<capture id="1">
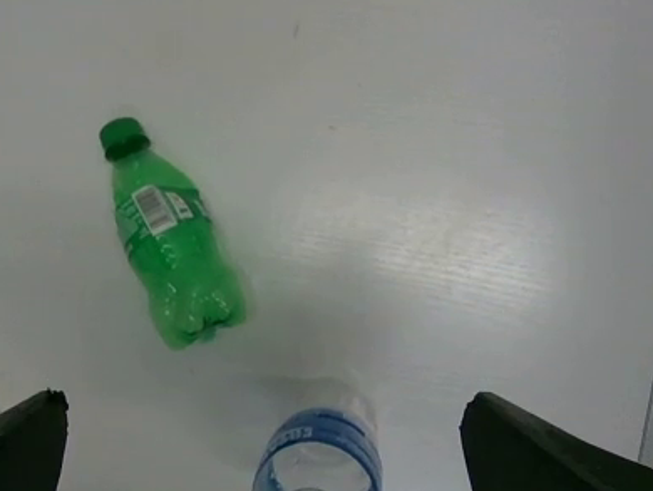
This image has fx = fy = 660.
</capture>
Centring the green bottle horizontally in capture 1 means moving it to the right.
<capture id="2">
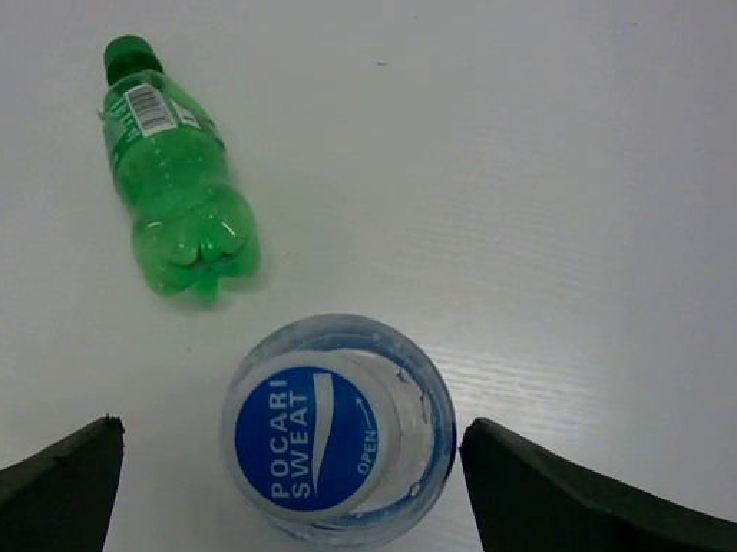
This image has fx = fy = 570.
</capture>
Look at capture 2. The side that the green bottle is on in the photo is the left.
